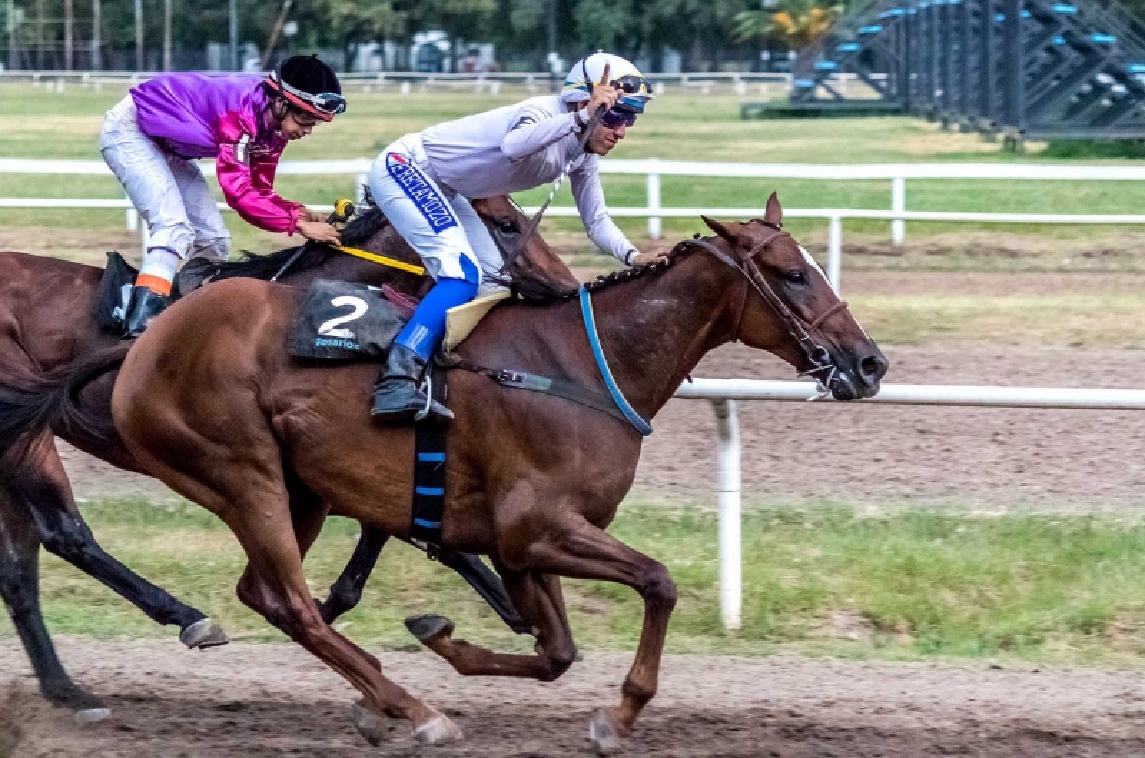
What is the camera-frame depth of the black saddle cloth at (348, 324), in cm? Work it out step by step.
Opposite edges: (295, 320), (407, 319)
True span parallel to the image plane ≈ 32.9 cm
Span in pixels = √((407 - 295)² + (320 - 319)²) = 112 px
Focal length ≈ 3050 px
Distance = focal length · true span / span in pixels = 3050 · 32.9 / 112 = 895.9 cm
